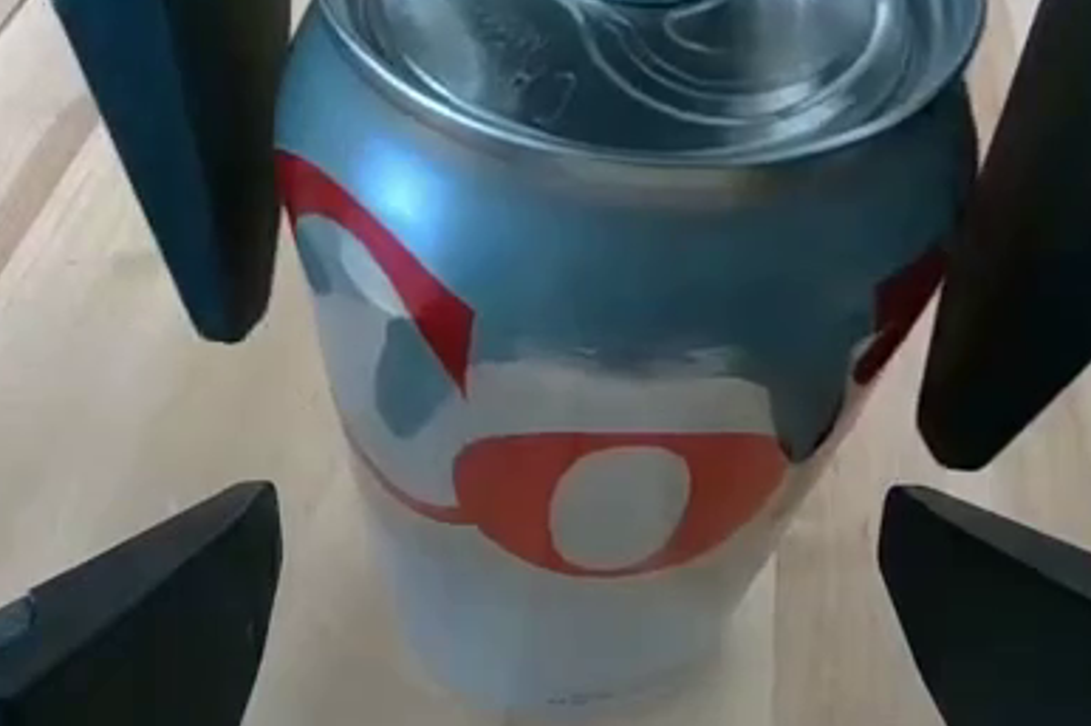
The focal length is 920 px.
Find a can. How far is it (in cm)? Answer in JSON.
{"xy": [628, 139], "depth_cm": 6.2}
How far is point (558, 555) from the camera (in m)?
0.090
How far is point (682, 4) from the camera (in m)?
0.069
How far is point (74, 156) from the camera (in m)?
0.236
